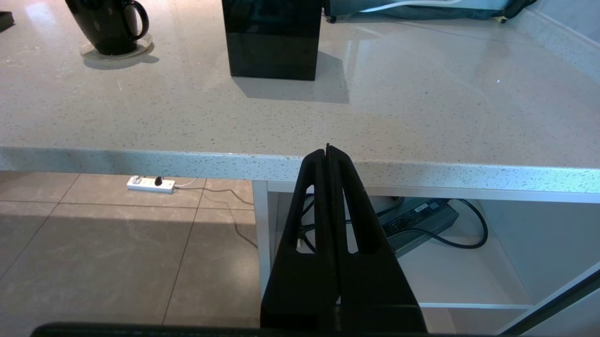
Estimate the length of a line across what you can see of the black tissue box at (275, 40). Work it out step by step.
Actual size ≈ 12.8 cm
Edge pixels: (226, 40), (318, 40)
Apparent size = 318 - 226 = 92 px
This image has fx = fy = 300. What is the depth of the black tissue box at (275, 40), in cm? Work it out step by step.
Distance from the camera = focal length * actual size / apparent size = 300 * 12.8 / 92 = 41.7 cm
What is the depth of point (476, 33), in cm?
65.8
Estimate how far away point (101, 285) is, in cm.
107.9
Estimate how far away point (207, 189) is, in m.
1.397
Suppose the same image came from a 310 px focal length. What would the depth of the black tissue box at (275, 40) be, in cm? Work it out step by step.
Distance from the camera = focal length * actual size / apparent size = 310 * 12.8 / 92 = 43.1 cm
